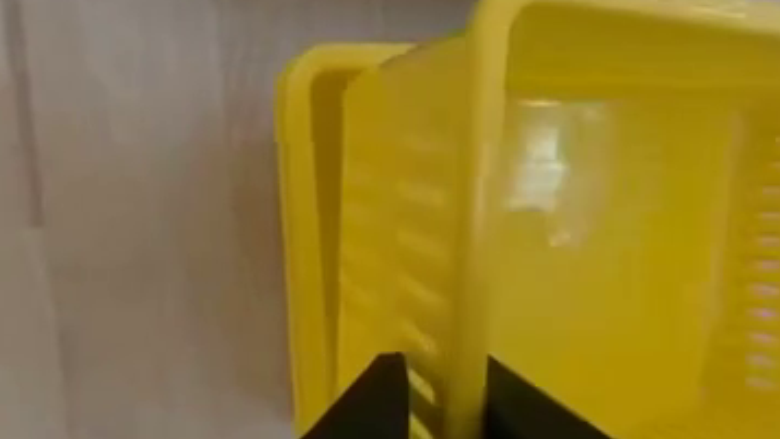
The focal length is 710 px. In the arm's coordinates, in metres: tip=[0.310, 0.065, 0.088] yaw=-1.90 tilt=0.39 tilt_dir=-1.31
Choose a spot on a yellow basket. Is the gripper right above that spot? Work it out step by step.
Yellow basket: pixel (645, 191)
Where the gripper would land: (291, 279)
Offset right in the picture ≈ 0.084 m
Offset up in the picture ≈ 0.026 m
Picture right, in the arm's axes = (cos(yaw), sin(yaw)) = (cos(-1.90), sin(-1.90)) = (-0.323, -0.946)
Picture up, in the arm's axes = (-sin(yaw), cos(yaw)) = (0.946, -0.323)
Move = offset right × picture right + offset up × picture up = 0.084 × (-0.323, -0.946) + 0.026 × (0.946, -0.323) = (-0.003, -0.088) m
Target = tip + move = (0.310, 0.065) + (-0.003, -0.088) = (0.307, -0.023) m
Length of the move = √((-0.003)² + (-0.088)²) = 0.088 m
Lined up (within 0.02 m)? 0.088 ≥ 0.02, so no
